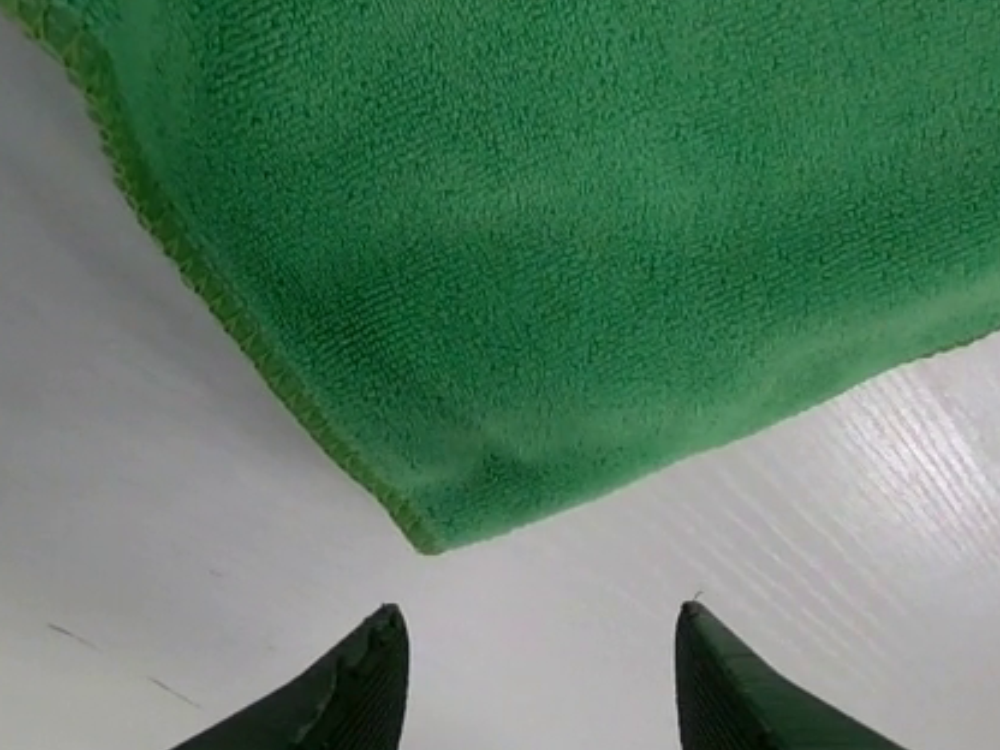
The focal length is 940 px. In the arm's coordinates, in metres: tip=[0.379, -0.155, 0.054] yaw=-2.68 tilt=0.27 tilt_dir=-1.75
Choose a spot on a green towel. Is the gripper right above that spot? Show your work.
Green towel: at (549, 207)
Spot straight below the gripper: (508, 490)
Gap right in the picture ≈ 0.008 m
Gap up in the picture ≈ 0.053 m
Picture right, in the arm's axes = (cos(yaw), sin(yaw)) = (cos(-2.68), sin(-2.68)) = (-0.895, -0.445)
Picture up, in the arm's axes = (-sin(yaw), cos(yaw)) = (0.445, -0.895)
Move = gap right × picture right + gap up × picture up = 0.008 × (-0.895, -0.445) + 0.053 × (0.445, -0.895) = (0.016, -0.051) m
Target = tip + move = (0.379, -0.155) + (0.016, -0.051) = (0.395, -0.206) m
Length of the move = √(0.016² + (-0.051)²) = 0.053 m
Lined up (within 0.02 m)? 0.053 ≥ 0.02, so no
